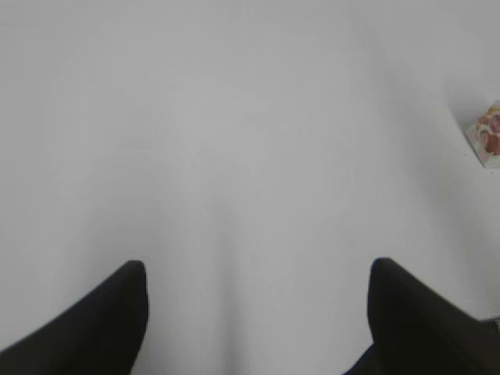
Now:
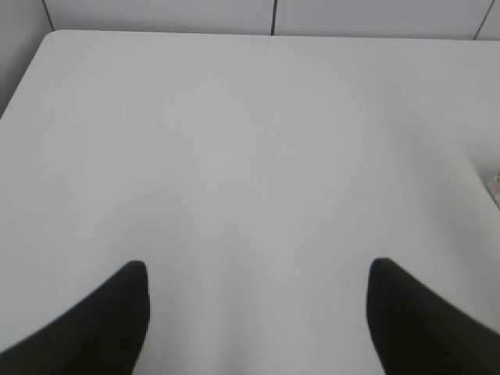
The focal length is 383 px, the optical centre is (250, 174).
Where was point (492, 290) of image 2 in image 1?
[470, 240]
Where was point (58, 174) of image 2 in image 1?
[8, 152]
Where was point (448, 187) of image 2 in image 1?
[425, 137]
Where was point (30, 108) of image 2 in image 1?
out of view
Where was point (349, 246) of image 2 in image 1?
[327, 207]
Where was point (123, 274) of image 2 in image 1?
on the gripper
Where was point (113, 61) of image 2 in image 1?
[58, 17]
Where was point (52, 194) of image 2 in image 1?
[4, 175]
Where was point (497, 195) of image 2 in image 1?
[475, 143]
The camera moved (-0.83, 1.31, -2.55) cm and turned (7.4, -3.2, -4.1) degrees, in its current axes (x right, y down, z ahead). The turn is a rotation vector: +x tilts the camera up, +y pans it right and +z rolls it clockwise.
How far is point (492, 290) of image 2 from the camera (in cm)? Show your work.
In image 1: (470, 240)
Lens distortion: small
With the camera's turn undone = (470, 240) rotated by (-7.4, 3.2, 4.1) degrees = (500, 313)
Parallax in y = 313 − 290 = 23 px
Pixels from centre = 313 − 174 = 139 px
Depth = (focal length × move down − pixels from centre × move ahead) ÷ parallax = (383 × 1.31 − 139 × (-2.55)) ÷ 23 = (501.73 − (-354.45)) ÷ 23 = 856.18 ÷ 23 = 37.2 cm
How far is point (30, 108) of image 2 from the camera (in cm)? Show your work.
In image 1: out of view, so can't triangulate
Depth ≈ 52.0 cm
